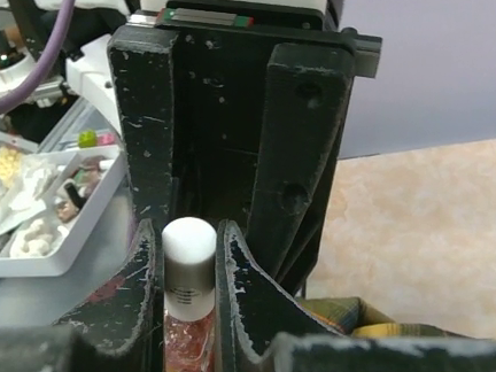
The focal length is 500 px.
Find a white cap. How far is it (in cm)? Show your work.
Location: (187, 233)
Endpoints: (189, 217), (189, 320)
Size in pixels = 320 - 217 = 103 px
Physical size ≈ 2.9 cm
Depth = focal length · physical size / size in pixels = 500 · 2.9 / 103 = 14.1 cm
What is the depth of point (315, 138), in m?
0.14
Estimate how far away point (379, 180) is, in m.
0.63
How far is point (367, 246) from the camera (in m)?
0.55
